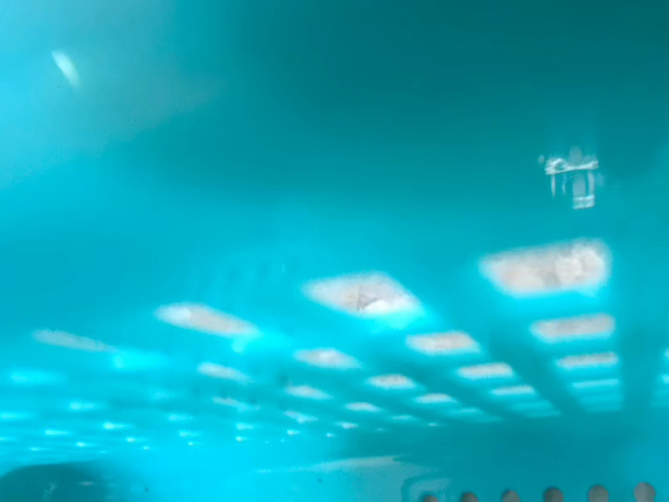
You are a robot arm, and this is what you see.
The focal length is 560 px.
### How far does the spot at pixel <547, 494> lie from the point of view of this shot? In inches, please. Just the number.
4.1

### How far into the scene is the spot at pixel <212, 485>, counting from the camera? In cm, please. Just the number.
14.4

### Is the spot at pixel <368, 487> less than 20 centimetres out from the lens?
yes

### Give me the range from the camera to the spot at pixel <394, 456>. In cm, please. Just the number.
12.2

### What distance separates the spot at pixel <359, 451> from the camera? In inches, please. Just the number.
5.0

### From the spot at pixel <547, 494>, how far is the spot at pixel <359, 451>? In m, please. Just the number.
0.044

